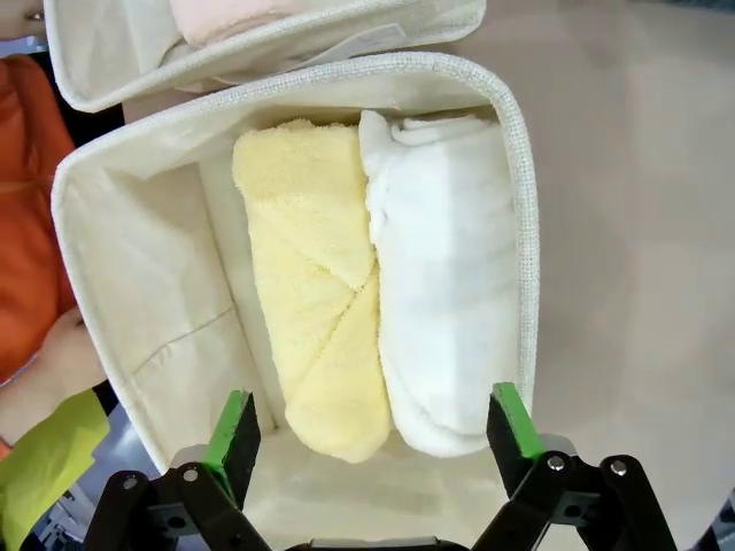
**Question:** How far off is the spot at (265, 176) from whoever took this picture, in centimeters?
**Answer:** 20.1cm

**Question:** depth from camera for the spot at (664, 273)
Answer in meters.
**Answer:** 0.250m

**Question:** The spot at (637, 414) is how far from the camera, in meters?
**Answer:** 0.301m

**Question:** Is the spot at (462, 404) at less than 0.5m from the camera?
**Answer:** Yes

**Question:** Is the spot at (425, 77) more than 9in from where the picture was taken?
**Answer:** No

